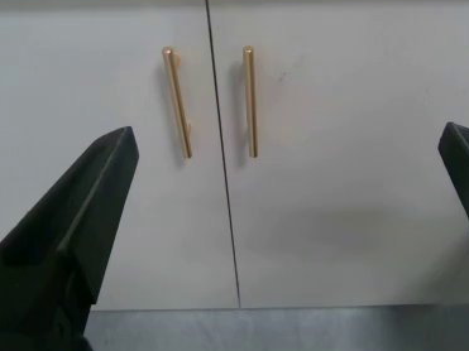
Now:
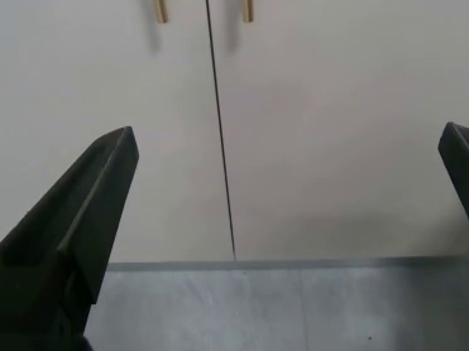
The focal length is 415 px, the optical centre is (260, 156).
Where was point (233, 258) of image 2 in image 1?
[237, 305]
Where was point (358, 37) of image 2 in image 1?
[341, 159]
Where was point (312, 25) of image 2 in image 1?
[304, 152]
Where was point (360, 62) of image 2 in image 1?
[343, 175]
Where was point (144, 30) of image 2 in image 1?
[171, 156]
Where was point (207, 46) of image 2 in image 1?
[221, 165]
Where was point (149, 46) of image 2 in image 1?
[175, 165]
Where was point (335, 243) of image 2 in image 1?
[326, 295]
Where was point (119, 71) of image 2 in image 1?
[150, 181]
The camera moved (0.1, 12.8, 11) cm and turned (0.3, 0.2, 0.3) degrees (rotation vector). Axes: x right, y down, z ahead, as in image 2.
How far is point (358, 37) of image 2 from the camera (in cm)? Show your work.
In image 1: (341, 159)
Lens distortion: small
Without the rotation = (341, 159) rotated by (-0.3, -0.2, -0.3) degrees = (340, 161)
Parallax in y = 161 - 37 = 124 px
Pixels from centre = 161 - 156 = 5 px
Depth = (focal length * move down - pixels from centre * move ahead) / parallax = (415 * 12.8 - 5 * 11) / 124 = (5312 - 55) / 124 = 5257 / 124 = 42.4 cm
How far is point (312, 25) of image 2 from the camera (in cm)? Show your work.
In image 1: (304, 152)
Lens distortion: small
Without the rotation = (304, 152) rotated by (-0.3, -0.2, -0.3) degrees = (303, 154)
Parallax in y = 154 - 25 = 129 px
Pixels from centre = 154 - 156 = -2 px
Depth = (focal length * move down - pixels from centre * move ahead) / parallax = (415 * 12.8 - (-2) * 11) / 129 = (5312 - (-22)) / 129 = 5334 / 129 = 41.3 cm
